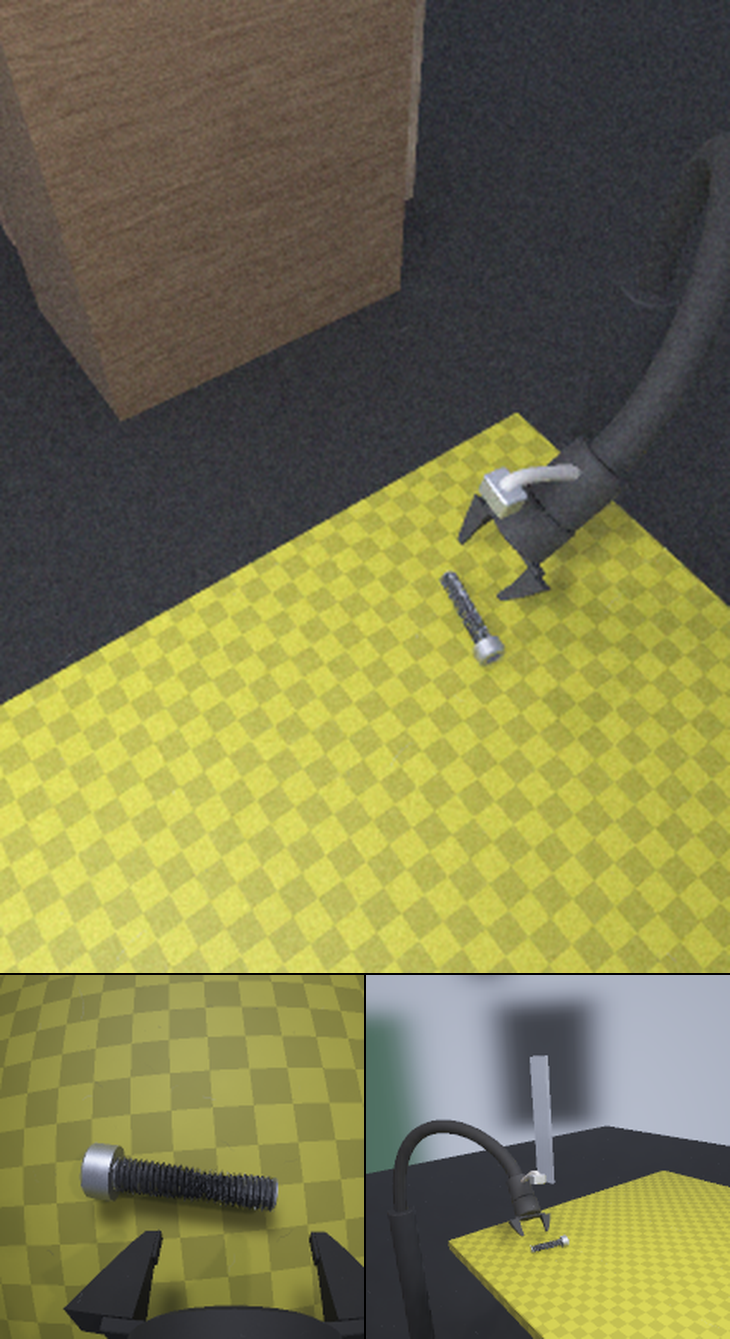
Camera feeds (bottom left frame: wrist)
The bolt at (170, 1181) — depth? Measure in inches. 6.6 in.
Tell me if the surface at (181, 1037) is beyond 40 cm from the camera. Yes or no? No.
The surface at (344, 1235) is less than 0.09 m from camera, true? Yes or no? No.
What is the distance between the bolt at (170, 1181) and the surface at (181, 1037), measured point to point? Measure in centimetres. 10.2 cm.
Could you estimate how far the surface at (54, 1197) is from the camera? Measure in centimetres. 19.3 cm.
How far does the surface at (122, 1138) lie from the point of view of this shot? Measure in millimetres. 196 mm.
